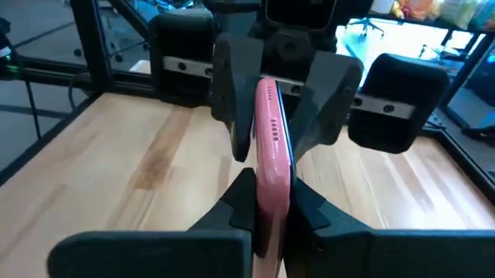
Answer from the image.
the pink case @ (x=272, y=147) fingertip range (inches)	1
